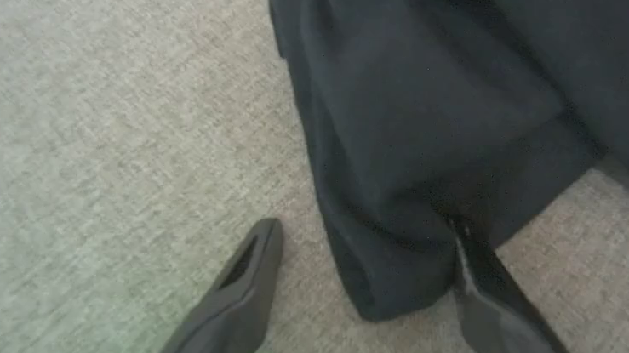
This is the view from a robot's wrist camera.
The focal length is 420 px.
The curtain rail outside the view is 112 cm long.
1. depth check: the surface at [22, 85] vs the spot near [433, 129], which is farther
the surface at [22, 85]
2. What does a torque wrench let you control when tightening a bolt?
It lets you control how much turning force is applied to the bolt.
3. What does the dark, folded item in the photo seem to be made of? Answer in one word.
Fabric
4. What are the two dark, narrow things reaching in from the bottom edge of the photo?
Gripper fingers
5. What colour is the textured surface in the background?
The surface is a light greyish beige.
6. How far does the camera sit from the surface at [98, 226]?
11.6 centimeters
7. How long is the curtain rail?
The curtain rail is 112 cm long.
8. Quick one: depth of the surface at [134, 185]?
12.0 centimeters
9. From the camera, how far is the surface at [64, 248]?
11.5 centimeters
